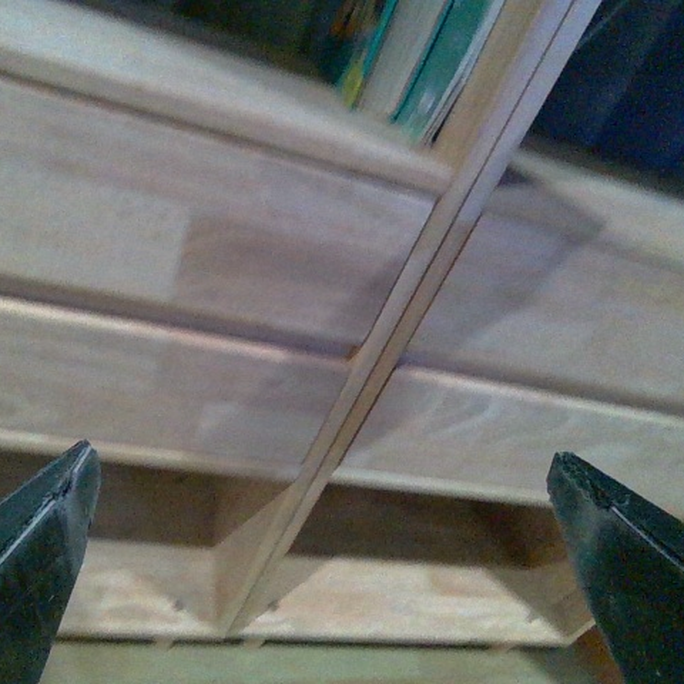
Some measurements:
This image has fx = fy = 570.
end-effector offset to the shelf board at (80,50) = Left by 12.3 cm, up by 5.6 cm, forward by 30.5 cm
